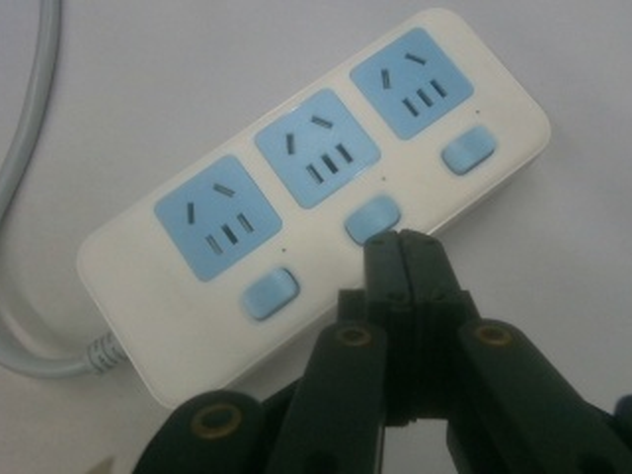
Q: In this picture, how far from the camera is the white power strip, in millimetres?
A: Looks like 144 millimetres.
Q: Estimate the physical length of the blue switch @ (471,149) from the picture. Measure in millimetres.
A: Approximately 18 millimetres.
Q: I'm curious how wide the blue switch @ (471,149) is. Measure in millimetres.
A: roughly 11 millimetres
